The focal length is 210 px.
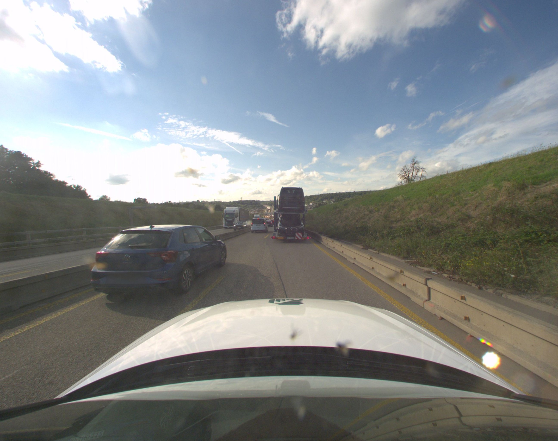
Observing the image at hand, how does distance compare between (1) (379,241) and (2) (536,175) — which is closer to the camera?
(1) (379,241)

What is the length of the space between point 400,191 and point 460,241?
23011mm

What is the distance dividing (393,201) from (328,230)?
28.4 ft

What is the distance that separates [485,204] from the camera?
9912 mm

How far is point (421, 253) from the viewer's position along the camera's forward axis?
677 cm

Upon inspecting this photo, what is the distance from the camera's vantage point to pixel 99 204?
6347cm

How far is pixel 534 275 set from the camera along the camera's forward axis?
4079mm

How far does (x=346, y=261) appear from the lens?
7.73 m

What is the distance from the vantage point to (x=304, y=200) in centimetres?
1440

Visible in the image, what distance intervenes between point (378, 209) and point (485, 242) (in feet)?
64.2

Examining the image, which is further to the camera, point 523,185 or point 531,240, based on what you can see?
point 523,185

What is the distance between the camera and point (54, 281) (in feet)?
14.0

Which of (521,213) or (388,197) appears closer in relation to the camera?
(521,213)

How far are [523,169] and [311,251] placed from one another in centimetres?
1495

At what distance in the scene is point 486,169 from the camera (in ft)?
54.9

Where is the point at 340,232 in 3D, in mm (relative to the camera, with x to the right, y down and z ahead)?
(4846, 1140, 17668)

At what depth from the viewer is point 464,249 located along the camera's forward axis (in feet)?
20.0

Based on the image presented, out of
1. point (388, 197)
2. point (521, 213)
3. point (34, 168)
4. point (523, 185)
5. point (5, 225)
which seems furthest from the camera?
point (34, 168)

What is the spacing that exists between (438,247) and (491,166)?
1455 centimetres

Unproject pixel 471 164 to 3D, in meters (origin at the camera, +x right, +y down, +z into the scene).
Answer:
(17.82, -5.07, 19.68)

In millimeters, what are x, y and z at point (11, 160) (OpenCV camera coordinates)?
(-76712, -16317, 58980)

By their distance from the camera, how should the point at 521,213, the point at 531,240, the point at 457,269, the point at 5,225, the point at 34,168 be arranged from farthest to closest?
the point at 34,168
the point at 5,225
the point at 521,213
the point at 531,240
the point at 457,269

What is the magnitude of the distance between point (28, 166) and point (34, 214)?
3528 centimetres
